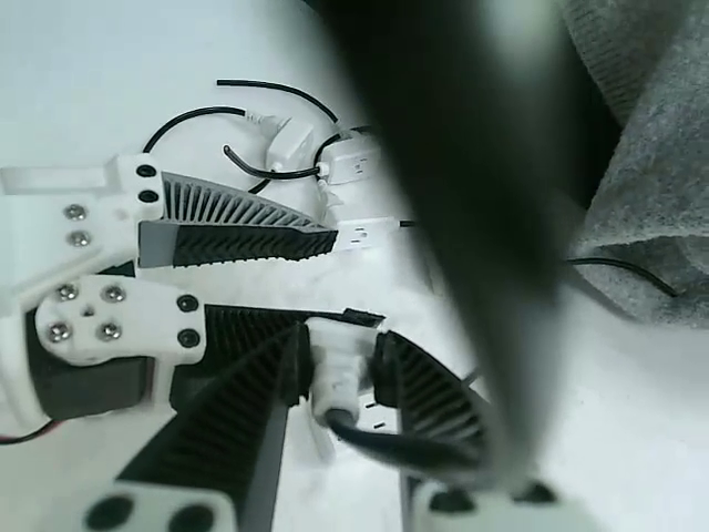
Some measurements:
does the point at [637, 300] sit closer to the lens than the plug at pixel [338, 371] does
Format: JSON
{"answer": false}
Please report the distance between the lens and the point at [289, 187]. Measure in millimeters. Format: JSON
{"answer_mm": 369}
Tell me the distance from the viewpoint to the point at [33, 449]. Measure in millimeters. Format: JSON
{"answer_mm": 241}
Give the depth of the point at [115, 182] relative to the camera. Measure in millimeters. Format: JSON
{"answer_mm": 146}
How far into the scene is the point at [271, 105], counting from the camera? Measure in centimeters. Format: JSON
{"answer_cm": 41.5}
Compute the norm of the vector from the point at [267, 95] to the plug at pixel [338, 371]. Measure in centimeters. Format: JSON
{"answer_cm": 35.0}
